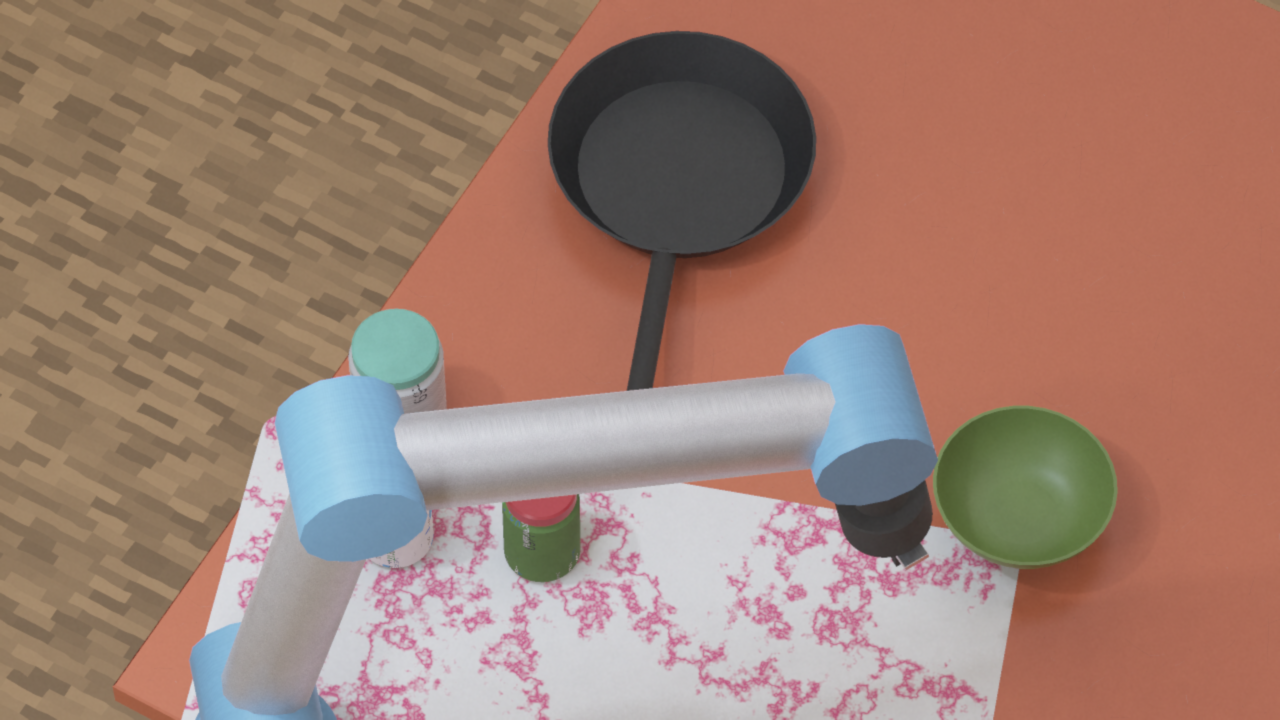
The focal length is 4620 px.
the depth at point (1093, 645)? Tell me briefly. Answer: It's roughly 3.90 m from the lens.
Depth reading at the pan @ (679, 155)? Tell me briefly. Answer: About 4.16 m from the camera.
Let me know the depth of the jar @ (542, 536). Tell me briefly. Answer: About 3.86 m.
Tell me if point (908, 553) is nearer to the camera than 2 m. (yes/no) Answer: no
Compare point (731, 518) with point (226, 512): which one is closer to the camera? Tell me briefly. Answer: That's point (731, 518).
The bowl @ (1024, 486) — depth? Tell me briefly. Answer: Close to 3.98 m.
